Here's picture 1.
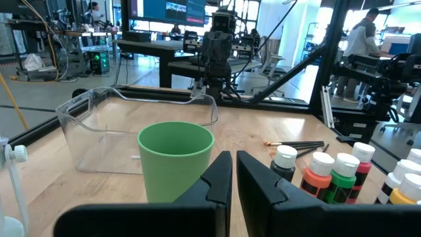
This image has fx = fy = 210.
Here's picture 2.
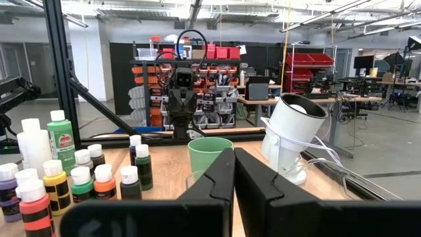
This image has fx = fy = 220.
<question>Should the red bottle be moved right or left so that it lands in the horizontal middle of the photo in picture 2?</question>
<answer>right</answer>
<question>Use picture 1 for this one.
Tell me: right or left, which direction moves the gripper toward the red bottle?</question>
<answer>right</answer>
